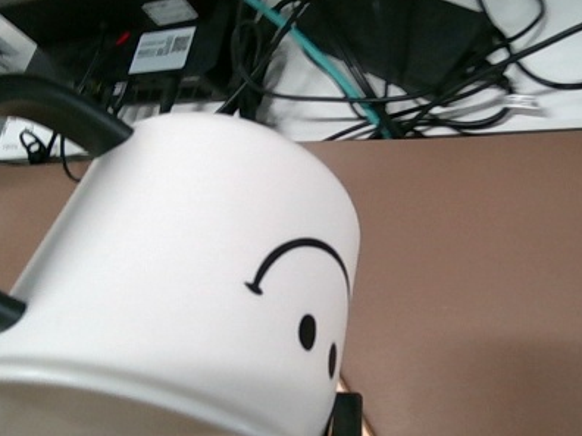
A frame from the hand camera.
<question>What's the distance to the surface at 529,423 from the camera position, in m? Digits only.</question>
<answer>0.362</answer>
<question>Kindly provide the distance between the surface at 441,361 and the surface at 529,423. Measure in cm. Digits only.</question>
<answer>7.3</answer>
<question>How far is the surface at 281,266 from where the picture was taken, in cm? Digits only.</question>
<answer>13.7</answer>
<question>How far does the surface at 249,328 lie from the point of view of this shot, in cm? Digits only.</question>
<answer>12.6</answer>
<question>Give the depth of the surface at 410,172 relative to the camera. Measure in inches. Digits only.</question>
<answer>18.7</answer>
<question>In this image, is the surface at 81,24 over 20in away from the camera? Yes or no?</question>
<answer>yes</answer>
